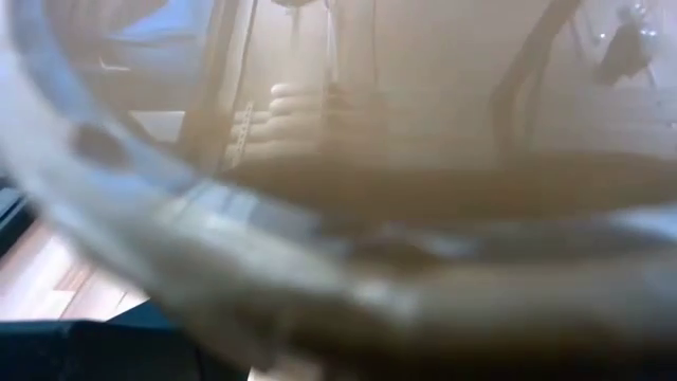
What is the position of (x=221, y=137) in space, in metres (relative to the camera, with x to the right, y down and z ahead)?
(-0.065, -0.031, 0.187)

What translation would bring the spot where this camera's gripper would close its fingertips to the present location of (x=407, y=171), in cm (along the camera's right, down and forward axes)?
(2.3, -3.0, 5.9)

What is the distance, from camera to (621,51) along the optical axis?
0.218m

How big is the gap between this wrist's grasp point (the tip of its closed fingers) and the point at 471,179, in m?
0.080

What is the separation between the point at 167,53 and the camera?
0.226m

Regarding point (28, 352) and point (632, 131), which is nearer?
point (28, 352)

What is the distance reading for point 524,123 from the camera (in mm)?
187

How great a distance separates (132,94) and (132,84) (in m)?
0.010

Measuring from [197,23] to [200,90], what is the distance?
6.6 centimetres

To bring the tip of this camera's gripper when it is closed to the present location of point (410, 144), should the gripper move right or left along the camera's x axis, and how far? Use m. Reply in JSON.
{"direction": "right", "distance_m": 0.026}

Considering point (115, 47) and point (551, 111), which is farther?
point (115, 47)

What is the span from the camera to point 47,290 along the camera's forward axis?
0.302 m

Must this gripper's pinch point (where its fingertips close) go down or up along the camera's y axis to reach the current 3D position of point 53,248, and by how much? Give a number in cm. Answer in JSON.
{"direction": "down", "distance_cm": 3.4}

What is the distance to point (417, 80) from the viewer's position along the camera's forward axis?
7.99 inches

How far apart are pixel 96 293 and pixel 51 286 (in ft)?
0.152

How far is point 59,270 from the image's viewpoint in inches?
12.48

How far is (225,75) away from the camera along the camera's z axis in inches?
8.41

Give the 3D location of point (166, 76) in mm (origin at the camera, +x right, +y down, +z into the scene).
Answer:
(-110, -74, 215)

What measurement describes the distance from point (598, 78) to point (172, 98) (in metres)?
0.257

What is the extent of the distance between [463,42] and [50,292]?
0.393 meters

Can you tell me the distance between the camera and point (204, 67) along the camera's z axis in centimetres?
21.9

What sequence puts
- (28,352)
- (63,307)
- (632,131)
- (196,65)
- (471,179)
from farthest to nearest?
(63,307)
(196,65)
(632,131)
(471,179)
(28,352)

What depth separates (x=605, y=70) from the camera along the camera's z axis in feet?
0.688

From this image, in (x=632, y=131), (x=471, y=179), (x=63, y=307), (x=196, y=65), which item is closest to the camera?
(x=471, y=179)

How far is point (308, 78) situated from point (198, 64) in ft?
0.246

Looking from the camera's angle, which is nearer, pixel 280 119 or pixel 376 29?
pixel 280 119

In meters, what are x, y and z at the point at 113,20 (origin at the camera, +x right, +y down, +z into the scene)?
(-0.163, -0.124, 0.243)
